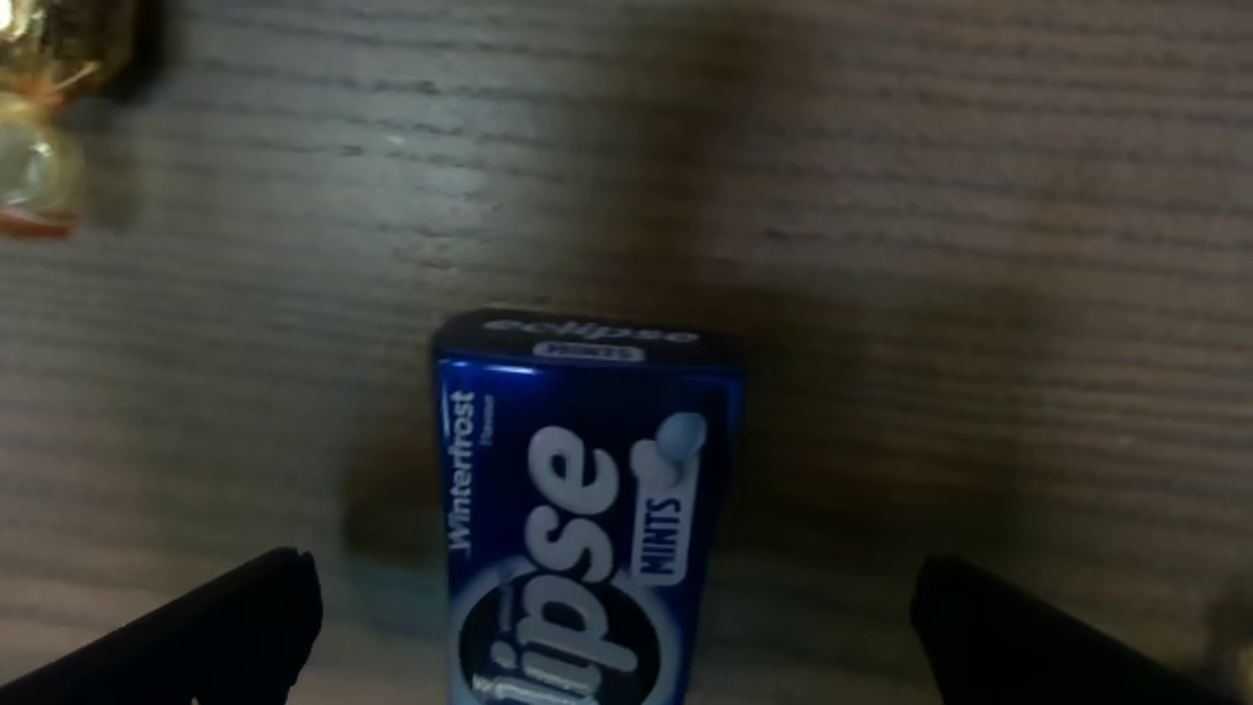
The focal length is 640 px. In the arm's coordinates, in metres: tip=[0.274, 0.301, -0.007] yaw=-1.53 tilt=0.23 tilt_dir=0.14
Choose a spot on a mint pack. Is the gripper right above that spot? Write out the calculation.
Mint pack: pixel (586, 529)
Going straight down, the gripper lands at: (625, 555)
Error right in the image: about -0.004 m
Error up in the image: about 0.014 m
Image right, in the arm's axes = (cos(yaw), sin(yaw)) = (cos(-1.53), sin(-1.53)) = (0.041, -0.999)
Image up, in the arm's axes = (-sin(yaw), cos(yaw)) = (0.999, 0.041)
Move = error right * image right + error up * image up = -0.004 * (0.041, -0.999) + 0.014 * (0.999, 0.041) = (0.014, 0.005) m
Target = tip + move = (0.274, 0.301) + (0.014, 0.005) = (0.288, 0.306) m
Length of the move = sqrt(0.014^2 + 0.005^2) = 0.015 m
Lined up (within 0.02 m)? 0.015 < 0.02, so yes
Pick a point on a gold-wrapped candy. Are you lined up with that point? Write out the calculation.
Gold-wrapped candy: pixel (46, 118)
Going straight down, the gripper lands at: (625, 555)
Error right in the image: about -0.078 m
Error up in the image: about 0.062 m
Image right, in the arm's axes = (cos(yaw), sin(yaw)) = (cos(-1.53), sin(-1.53)) = (0.041, -0.999)
Image up, in the arm's axes = (-sin(yaw), cos(yaw)) = (0.999, 0.041)
Move = error right * image right + error up * image up = -0.078 * (0.041, -0.999) + 0.062 * (0.999, 0.041) = (0.059, 0.080) m
Target = tip + move = (0.274, 0.301) + (0.059, 0.080) = (0.333, 0.381) m
Length of the move = sqrt(0.059^2 + 0.080^2) = 0.099 m
Lined up (within 0.02 m)? 0.099 >= 0.02, so no
